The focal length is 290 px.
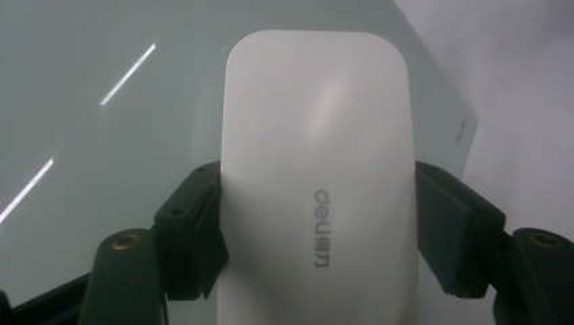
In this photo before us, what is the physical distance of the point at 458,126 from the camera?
0.203 meters

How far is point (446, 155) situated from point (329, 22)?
0.114 meters

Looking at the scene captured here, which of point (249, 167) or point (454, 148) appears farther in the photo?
point (454, 148)

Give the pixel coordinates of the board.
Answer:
(102,122)

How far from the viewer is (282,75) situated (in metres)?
0.091

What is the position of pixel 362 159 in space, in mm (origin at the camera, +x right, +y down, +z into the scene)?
(22, -1, 85)

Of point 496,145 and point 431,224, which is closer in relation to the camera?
point 431,224

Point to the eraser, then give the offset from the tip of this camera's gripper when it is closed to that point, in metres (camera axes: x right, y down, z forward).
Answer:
(318, 183), offset (-0.001, -0.002, -0.029)

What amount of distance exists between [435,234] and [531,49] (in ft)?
0.809

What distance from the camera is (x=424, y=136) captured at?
0.182m

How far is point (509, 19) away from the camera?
0.265m

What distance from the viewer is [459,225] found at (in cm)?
6.9

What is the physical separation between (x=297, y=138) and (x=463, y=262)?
0.170 feet

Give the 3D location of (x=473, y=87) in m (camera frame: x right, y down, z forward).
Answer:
(0.153, -0.062, 0.241)

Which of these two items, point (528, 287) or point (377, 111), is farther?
point (377, 111)

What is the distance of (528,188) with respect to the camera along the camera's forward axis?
0.177 metres

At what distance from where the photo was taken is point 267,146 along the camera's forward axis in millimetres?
85

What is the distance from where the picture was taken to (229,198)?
8.5 centimetres

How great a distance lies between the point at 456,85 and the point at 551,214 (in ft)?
0.422
